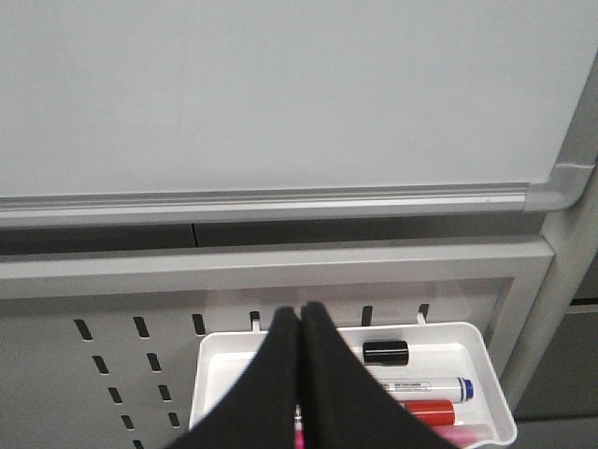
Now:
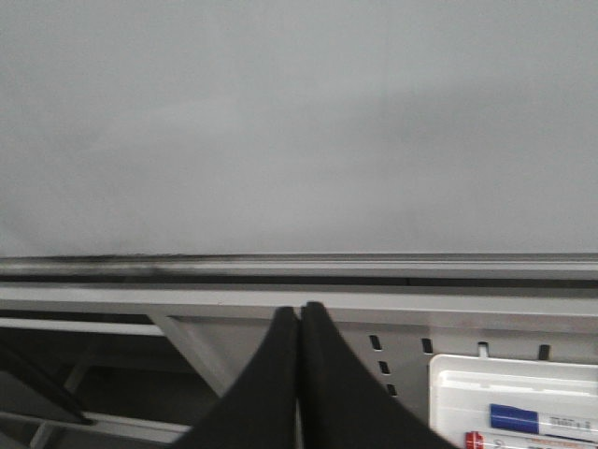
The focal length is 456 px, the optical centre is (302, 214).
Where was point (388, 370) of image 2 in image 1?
[158, 366]
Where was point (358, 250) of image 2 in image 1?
[107, 190]
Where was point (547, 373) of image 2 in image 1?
hidden
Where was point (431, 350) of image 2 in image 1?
[203, 330]
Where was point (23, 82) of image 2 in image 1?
out of view
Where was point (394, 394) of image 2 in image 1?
[169, 398]
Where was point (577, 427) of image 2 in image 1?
hidden
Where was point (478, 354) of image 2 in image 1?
[251, 328]
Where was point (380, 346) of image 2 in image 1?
[147, 332]
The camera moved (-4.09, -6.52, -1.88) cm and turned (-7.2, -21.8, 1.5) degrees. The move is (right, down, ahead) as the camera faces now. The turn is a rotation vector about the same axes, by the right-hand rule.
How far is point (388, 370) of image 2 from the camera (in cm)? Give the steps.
Match in image 1: (158, 366)
Lens distortion: small
Corrected for the turn = (158, 366) rotated by (7.2, 21.8, -1.5) degrees = (341, 300)
Parallax in y = 300 - 370 = -70 px
Pixels from centre = 300 - 214 = 86 px
Depth = (focal length * move down - pixels from centre * move ahead) / parallax = (456 * (-6.52) - 86 * (-1.88)) / (-70) = (-2973.12 - (-161.68)) / (-70) = -2811.44 / (-70) = 40.2 cm
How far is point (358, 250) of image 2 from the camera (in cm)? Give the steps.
Match in image 1: (107, 190)
Lens distortion: small
Corrected for the turn = (107, 190) rotated by (7.2, 21.8, -1.5) degrees = (289, 138)
Parallax in y = 138 - 250 = -112 px
Pixels from centre = 138 - 214 = -76 px
Depth = (focal length * move down - pixels from centre * move ahead) / parallax = (456 * (-6.52) - (-76) * (-1.88)) / (-112) = (-2973.12 - 142.88) / (-112) = -3116 / (-112) = 27.8 cm
